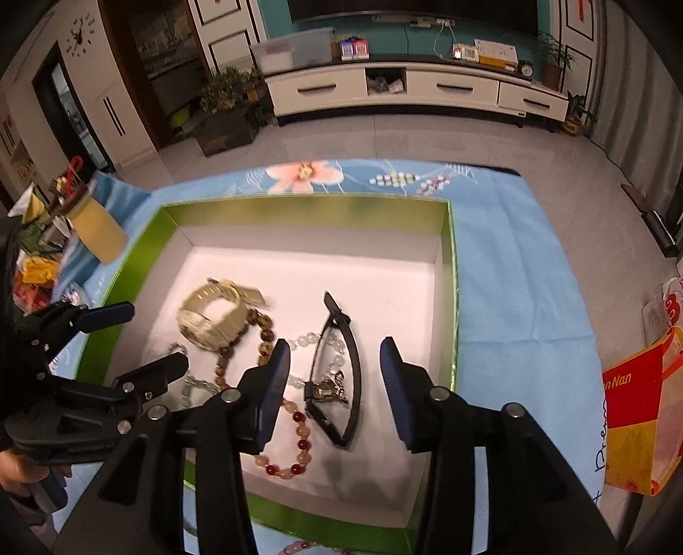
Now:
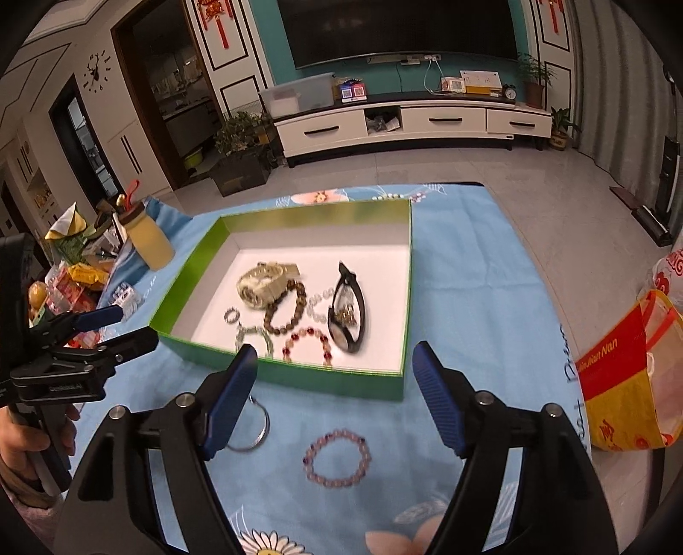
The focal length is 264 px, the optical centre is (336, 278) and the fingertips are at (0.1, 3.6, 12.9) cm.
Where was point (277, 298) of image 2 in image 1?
[233, 340]
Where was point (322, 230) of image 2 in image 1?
[304, 230]
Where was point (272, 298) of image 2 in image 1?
[226, 341]
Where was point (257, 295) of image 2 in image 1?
[202, 339]
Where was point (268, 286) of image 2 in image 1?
[217, 328]
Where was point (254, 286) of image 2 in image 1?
[196, 327]
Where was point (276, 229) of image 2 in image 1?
[240, 224]
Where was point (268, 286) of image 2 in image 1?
[216, 328]
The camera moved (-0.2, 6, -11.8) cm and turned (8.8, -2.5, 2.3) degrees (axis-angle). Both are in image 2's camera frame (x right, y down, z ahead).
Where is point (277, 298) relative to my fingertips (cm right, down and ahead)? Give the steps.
In image 1: (233, 340)
Lens distortion: small
Without the rotation = (233, 340) rotated by (-8.8, 2.5, -2.3) degrees = (245, 387)
Shift in y = 387 - 298 = 89 px
Pixels from centre = 387 - 278 = 109 px
Depth = (focal length · move down - pixels from centre · move ahead) / shift = (264 · 6 - 109 · (-11.8)) / 89 = (1584 - (-1286.2)) / 89 = 2870.2 / 89 = 32.2 cm
Right of the camera ≈ -7.4 cm
Down from the camera ≈ 2.5 cm
From the fingertips = (right, down, depth) - fingertips = (-7.4, 2.5, 32.2) - (0.1, 3.6, 12.9) = (-7.5, -1.1, 19.3) cm
Would the fingertips close on that exact spot? no
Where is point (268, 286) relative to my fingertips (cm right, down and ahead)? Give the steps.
In image 1: (217, 328)
Lens distortion: small
Without the rotation = (217, 328) rotated by (-8.8, 2.5, -2.3) degrees = (229, 375)
Shift in y = 375 - 286 = 89 px
Pixels from centre = 375 - 278 = 97 px
Depth = (focal length · move down - pixels from centre · move ahead) / shift = (264 · 6 - 97 · (-11.8)) / 89 = (1584 - (-1144.6)) / 89 = 2728.6 / 89 = 30.7 cm
Right of the camera ≈ -8.1 cm
Down from the camera ≈ 1.0 cm
From the fingertips = (right, down, depth) - fingertips = (-8.1, 1.0, 30.7) - (0.1, 3.6, 12.9) = (-8.2, -2.6, 17.8) cm
Would the fingertips close on that exact spot? no
